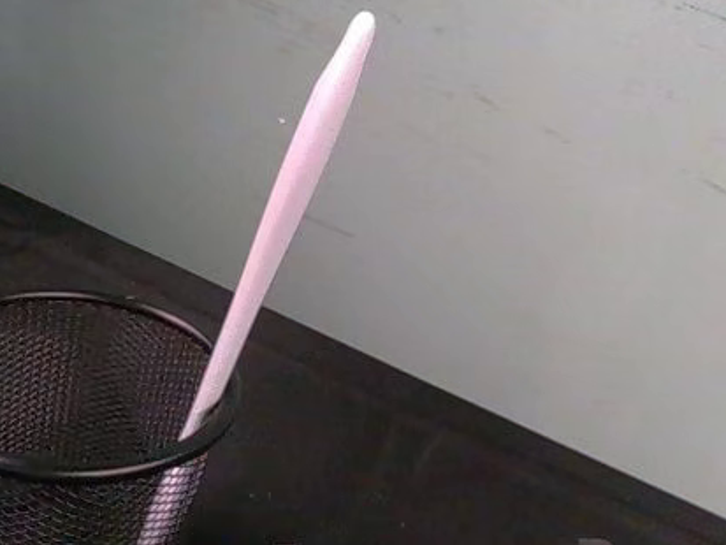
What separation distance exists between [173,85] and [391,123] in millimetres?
256

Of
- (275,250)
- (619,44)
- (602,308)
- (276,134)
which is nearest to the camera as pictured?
(275,250)

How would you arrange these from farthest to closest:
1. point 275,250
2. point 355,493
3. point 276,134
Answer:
point 276,134
point 355,493
point 275,250

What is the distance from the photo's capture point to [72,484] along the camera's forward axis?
17.2cm

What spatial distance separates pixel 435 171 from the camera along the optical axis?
717 mm

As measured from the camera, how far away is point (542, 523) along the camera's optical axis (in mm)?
350

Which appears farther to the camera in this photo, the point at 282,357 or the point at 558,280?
the point at 558,280

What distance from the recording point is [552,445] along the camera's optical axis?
41.1cm

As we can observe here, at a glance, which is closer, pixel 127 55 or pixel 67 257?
pixel 67 257

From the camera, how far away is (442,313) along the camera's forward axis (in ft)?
2.51

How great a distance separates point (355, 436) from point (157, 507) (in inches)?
7.21

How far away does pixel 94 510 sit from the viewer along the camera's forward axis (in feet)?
0.59

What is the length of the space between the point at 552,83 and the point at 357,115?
19.8cm

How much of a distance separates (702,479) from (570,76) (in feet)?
1.47

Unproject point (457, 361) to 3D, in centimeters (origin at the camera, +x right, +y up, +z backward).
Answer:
(10.8, -10.1, -77.6)

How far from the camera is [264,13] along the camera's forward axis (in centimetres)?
72.9

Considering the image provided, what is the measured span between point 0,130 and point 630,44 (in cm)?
74.6

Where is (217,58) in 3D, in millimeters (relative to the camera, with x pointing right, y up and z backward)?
(-156, 228, -761)

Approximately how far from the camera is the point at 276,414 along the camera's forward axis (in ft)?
1.21

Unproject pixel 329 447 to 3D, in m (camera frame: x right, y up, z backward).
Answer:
(-0.017, -0.091, -0.357)

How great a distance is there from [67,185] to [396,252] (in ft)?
1.42

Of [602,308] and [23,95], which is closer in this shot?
[602,308]

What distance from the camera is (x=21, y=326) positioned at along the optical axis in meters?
0.22
